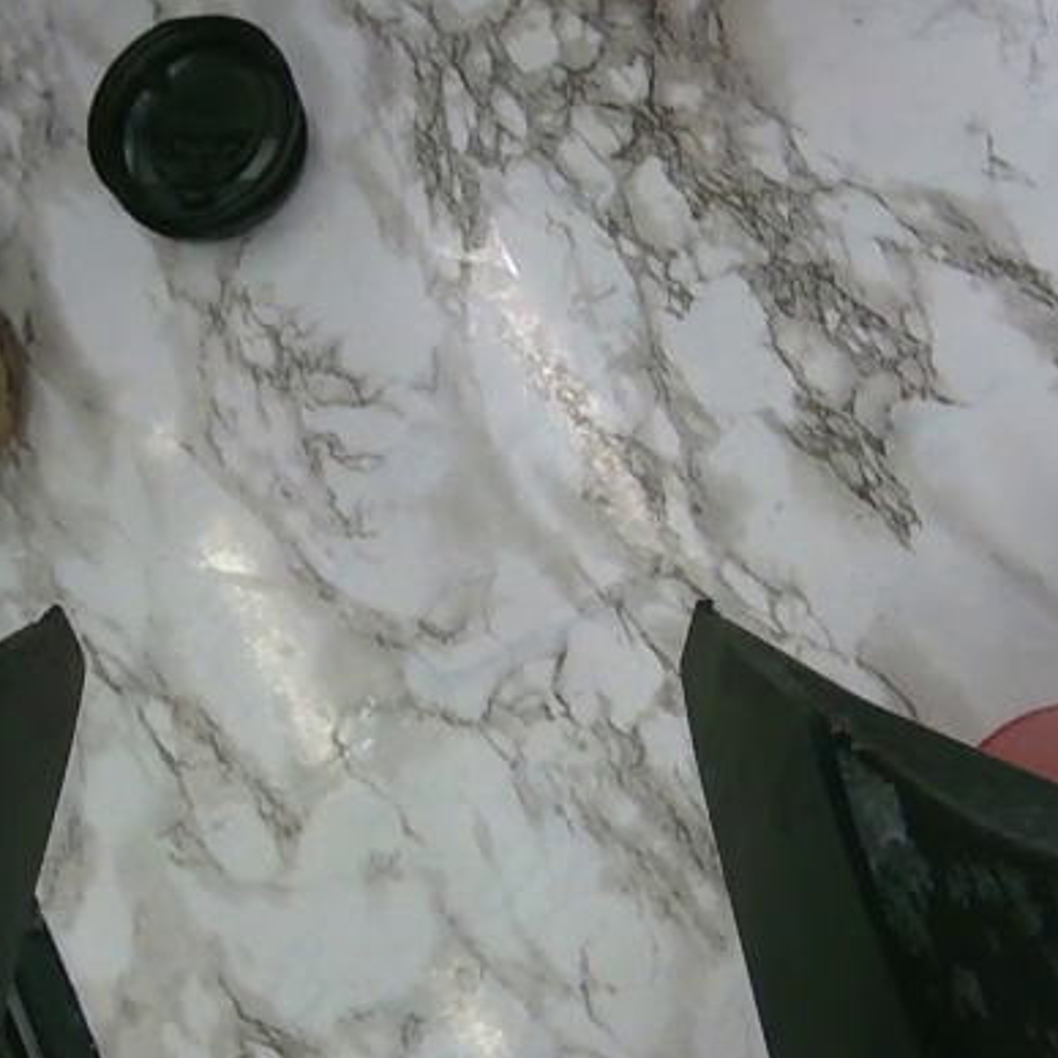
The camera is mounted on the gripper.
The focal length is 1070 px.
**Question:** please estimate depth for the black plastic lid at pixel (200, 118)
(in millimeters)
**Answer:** Approximately 456 millimeters.

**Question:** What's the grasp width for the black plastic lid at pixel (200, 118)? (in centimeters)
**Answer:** About 9.1 centimeters, judging by the image.

